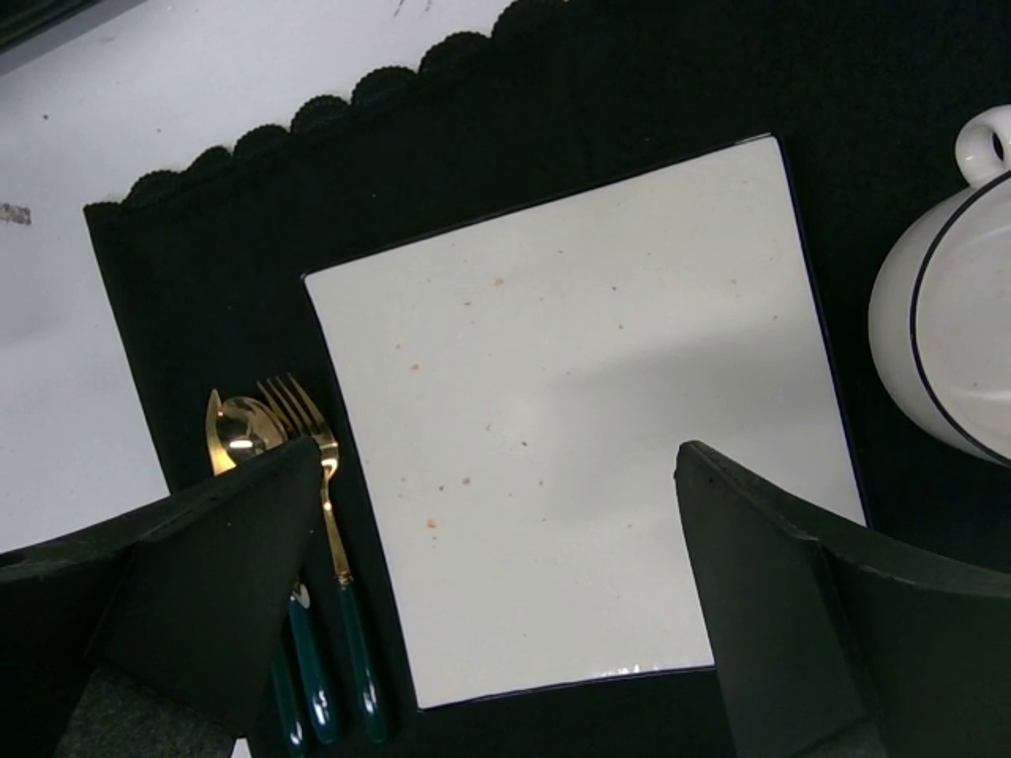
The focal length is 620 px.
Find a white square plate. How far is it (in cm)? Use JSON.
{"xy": [531, 356], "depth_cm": 27.9}
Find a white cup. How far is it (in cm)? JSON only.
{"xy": [939, 319], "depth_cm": 23.3}
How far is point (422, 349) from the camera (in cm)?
28.7
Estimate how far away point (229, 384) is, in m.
0.322
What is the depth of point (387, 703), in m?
0.311
